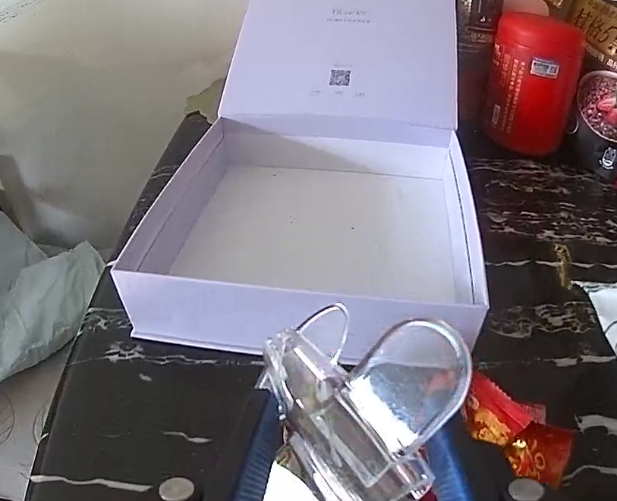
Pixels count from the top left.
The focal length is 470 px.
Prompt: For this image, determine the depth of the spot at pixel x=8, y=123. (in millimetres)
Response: It's roughly 709 mm from the lens.

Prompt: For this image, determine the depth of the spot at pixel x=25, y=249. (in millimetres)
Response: It's roughly 739 mm from the lens.

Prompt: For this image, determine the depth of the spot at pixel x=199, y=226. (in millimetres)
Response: It's roughly 390 mm from the lens.

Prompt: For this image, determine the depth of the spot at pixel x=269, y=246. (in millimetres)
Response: It's roughly 368 mm from the lens.

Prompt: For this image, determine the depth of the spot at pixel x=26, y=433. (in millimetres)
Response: It's roughly 529 mm from the lens.

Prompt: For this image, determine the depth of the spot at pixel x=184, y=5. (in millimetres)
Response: It's roughly 601 mm from the lens.

